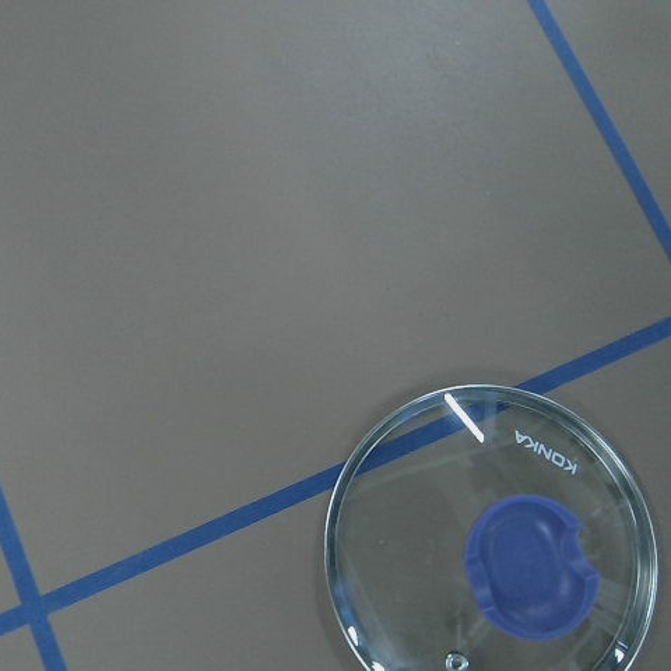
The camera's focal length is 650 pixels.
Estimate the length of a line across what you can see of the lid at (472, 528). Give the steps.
Real span ≈ 17.4 cm
Endpoints: (326, 528), (652, 528)
Span in the image = 652 − 326 = 326 px
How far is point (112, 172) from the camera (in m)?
0.37
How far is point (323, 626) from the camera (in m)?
0.34
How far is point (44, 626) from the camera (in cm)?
33.2
